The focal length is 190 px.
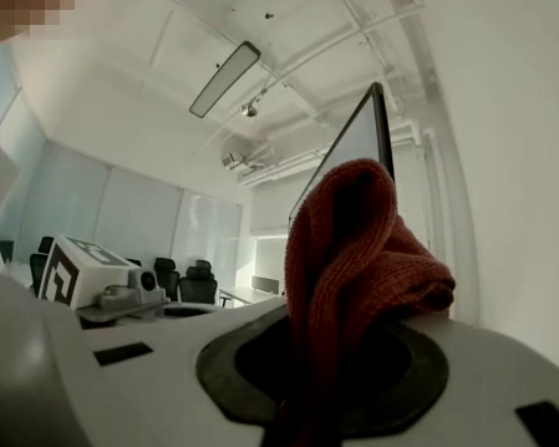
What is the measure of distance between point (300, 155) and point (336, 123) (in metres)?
0.73

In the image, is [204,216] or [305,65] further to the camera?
[204,216]

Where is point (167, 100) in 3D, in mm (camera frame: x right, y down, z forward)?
(-2072, -2042, 2793)

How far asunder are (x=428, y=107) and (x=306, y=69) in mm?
1630

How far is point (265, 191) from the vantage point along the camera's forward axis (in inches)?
147.17

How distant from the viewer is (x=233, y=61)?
1.26 metres

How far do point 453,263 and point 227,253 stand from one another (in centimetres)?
348.8

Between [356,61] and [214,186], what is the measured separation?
119.39 inches

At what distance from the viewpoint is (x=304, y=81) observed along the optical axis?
208.2 centimetres

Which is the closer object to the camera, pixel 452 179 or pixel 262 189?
pixel 452 179

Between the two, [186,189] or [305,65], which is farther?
[186,189]

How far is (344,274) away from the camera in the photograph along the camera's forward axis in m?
0.07

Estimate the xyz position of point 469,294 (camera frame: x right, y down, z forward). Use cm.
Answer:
(173.8, 75.7, 117.4)

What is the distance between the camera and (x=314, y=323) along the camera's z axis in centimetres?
7.1

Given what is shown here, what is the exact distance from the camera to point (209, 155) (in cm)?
342.1

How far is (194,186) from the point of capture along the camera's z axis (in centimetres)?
325.0

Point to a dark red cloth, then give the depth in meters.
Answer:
[349,260], 0.069 meters

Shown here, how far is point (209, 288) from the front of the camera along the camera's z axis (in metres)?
2.59
